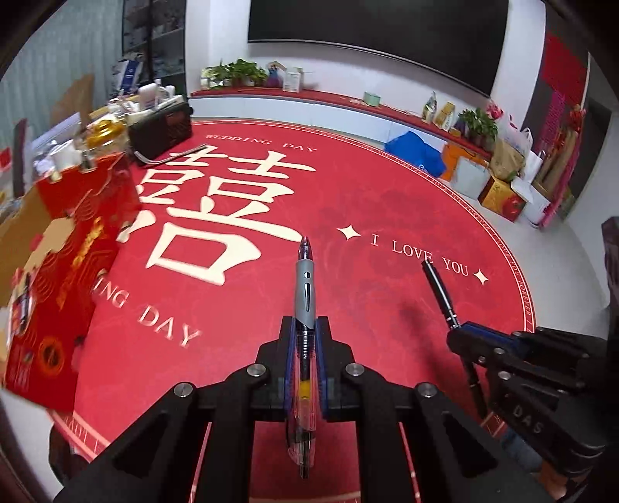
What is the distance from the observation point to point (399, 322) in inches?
8.08

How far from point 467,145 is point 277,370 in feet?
5.989

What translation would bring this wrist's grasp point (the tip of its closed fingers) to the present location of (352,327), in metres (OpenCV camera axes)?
(0.042, 0.020, 0.068)

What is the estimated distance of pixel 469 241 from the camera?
30.0 cm

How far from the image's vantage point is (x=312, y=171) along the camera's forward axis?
1.184 ft

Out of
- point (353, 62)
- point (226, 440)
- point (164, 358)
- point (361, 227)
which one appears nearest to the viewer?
point (226, 440)

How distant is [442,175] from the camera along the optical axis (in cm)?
134.8

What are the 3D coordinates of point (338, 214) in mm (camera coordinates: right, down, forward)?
(44, -63, 295)

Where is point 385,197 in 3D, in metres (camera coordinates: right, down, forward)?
(0.123, -0.101, 0.337)

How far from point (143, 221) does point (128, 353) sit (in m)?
0.178

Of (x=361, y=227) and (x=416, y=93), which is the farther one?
(x=416, y=93)

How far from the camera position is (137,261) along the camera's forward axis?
0.715 ft

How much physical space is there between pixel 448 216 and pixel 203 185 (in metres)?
0.387

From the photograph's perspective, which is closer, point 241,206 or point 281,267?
point 281,267

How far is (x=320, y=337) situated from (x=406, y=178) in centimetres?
39.6

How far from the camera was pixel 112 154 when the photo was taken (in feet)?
0.679

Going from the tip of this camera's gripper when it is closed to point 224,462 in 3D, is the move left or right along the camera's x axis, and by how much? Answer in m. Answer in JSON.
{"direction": "left", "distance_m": 0.019}

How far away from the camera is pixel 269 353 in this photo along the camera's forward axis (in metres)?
0.090

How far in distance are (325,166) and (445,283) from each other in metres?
0.263

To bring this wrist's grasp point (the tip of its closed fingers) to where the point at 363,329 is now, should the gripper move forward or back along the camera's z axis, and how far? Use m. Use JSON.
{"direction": "forward", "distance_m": 0.068}

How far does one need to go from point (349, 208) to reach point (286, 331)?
9.36 inches

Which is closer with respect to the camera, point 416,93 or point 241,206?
point 241,206

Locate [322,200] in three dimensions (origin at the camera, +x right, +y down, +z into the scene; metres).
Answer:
(0.026, -0.086, 0.311)

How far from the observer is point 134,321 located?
0.175m

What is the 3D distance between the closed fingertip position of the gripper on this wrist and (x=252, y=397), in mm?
65

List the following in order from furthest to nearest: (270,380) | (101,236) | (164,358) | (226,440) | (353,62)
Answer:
(353,62), (101,236), (164,358), (270,380), (226,440)

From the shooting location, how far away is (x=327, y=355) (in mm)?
89
